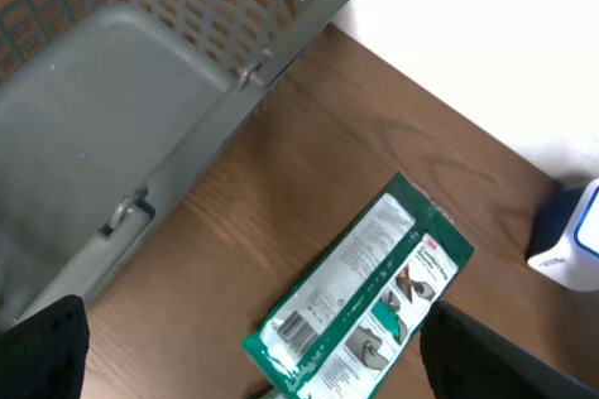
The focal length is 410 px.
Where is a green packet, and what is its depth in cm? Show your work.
Position in the image: (325, 347)
Endpoints: (320, 264), (407, 342)
Size in pixels = sqrt((407 - 320)^2 + (342 - 264)^2) = 117 px
Real size: about 13.1 cm
Depth = focal length * real size / size in pixels = 410 * 13.1 / 117 = 45.9 cm
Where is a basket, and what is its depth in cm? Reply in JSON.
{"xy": [61, 135], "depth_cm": 46.6}
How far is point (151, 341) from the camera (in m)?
0.423
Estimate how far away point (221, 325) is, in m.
0.441
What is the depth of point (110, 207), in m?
0.451
